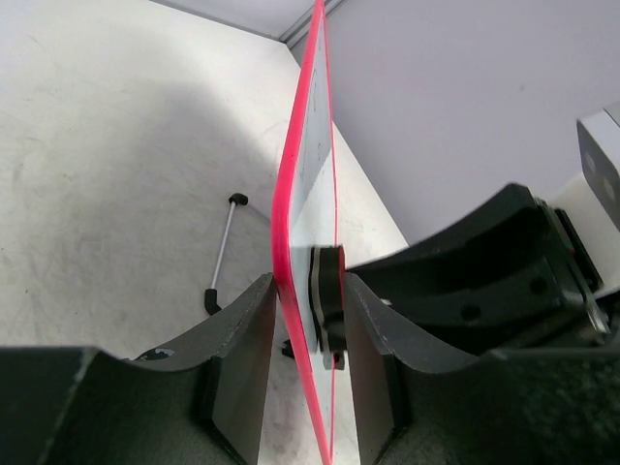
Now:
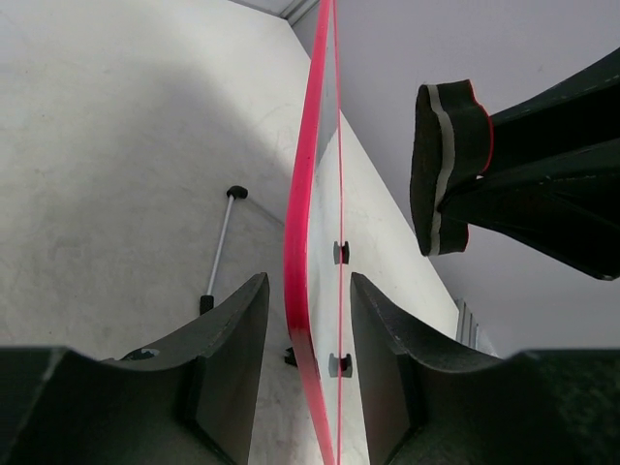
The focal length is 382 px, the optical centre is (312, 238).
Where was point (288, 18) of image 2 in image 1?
[286, 42]
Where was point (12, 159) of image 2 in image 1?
[44, 165]
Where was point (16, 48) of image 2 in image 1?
[49, 72]
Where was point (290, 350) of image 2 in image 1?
[286, 342]
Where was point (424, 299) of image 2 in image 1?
hidden
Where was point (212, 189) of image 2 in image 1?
[216, 196]
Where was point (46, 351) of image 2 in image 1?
on the gripper
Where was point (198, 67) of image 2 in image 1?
[203, 87]
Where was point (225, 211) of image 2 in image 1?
[227, 216]
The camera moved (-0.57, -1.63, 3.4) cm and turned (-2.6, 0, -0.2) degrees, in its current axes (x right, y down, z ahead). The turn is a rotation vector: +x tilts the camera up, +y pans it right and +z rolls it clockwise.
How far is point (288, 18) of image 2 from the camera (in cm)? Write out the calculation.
In image 1: (286, 42)
Lens distortion: small
Without the rotation = (286, 42) rotated by (2.6, 0, 0.2) degrees = (286, 19)
Parallax in x = 286 - 288 = -2 px, too small to triangulate
Estimated depth: about 78.5 cm
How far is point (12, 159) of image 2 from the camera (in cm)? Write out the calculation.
In image 1: (44, 165)
Lens distortion: small
Without the rotation = (44, 165) rotated by (2.6, 0, 0.2) degrees = (42, 146)
Parallax in x = 42 - 12 = 30 px
Pixels from centre = 42 - 312 = -270 px
Depth = (focal length * move right - pixels from centre * move ahead) / parallax = (382 * (-0.57) - (-270) * 3.4) / 30 = (-217.74 - (-918)) / 30 = 700.26 / 30 = 23.3 cm
